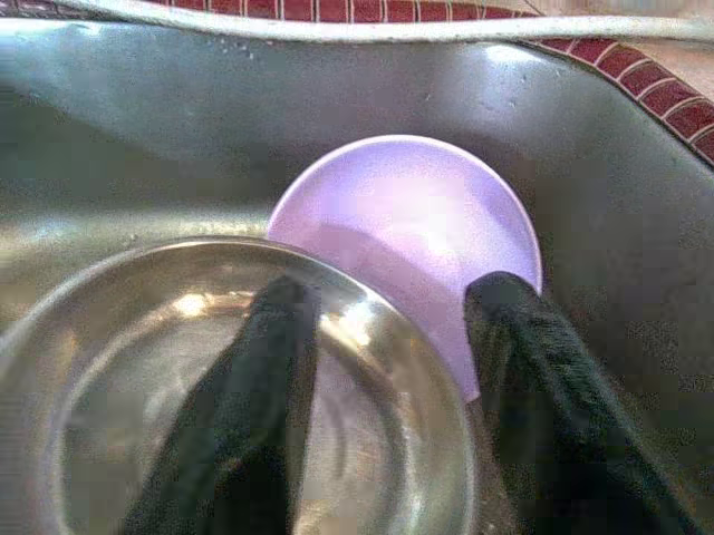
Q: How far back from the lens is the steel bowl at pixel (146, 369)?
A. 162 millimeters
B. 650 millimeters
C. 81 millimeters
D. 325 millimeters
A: A.
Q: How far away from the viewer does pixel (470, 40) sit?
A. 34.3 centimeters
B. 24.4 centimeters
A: B.
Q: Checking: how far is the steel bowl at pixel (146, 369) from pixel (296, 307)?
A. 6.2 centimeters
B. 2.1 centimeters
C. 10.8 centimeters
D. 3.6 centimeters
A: C.
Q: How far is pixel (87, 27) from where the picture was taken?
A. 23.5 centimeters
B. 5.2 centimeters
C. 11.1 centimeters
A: A.
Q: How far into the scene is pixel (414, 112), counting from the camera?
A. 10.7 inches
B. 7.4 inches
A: A.
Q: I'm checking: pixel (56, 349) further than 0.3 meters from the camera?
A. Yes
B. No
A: B.
